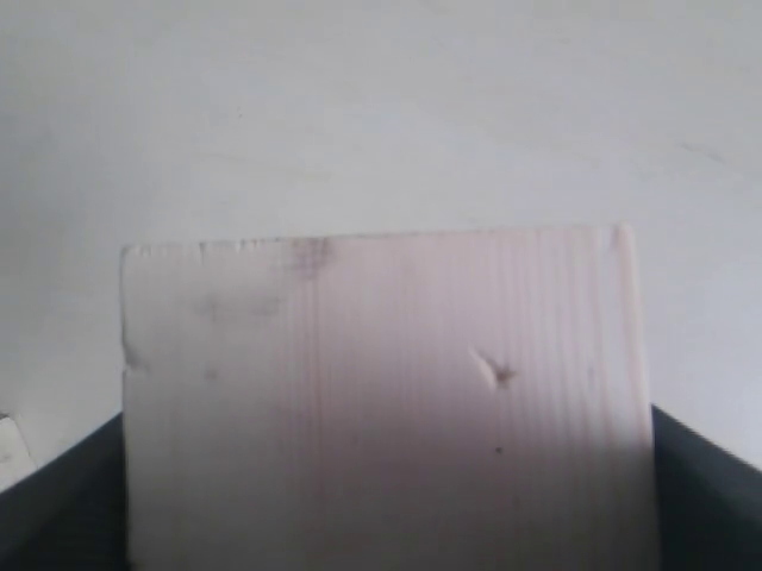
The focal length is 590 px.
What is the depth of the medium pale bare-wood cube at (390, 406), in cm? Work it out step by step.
Actual size ~ 6.9 cm
Edges: (124, 418), (647, 396)
Size in pixels = sqrt((647 - 124)**2 + (418 - 396)**2) = 523 px
Depth = focal length * actual size / size in pixels = 590 * 6.9 / 523 = 7.8 cm
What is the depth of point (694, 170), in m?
0.310
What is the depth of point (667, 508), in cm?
7.6
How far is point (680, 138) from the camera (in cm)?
31.0
